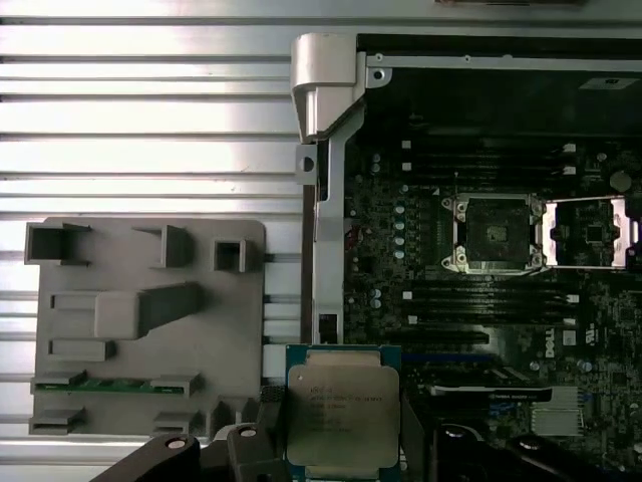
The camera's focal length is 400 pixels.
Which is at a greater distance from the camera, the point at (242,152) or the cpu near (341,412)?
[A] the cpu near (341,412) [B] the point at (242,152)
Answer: B
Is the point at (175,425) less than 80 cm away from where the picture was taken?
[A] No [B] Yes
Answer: B
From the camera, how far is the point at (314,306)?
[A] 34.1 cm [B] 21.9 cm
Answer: B
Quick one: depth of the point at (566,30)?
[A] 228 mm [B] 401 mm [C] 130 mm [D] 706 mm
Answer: B
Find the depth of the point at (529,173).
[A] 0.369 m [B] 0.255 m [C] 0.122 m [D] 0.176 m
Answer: A
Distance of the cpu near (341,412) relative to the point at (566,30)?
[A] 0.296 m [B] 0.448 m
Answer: B
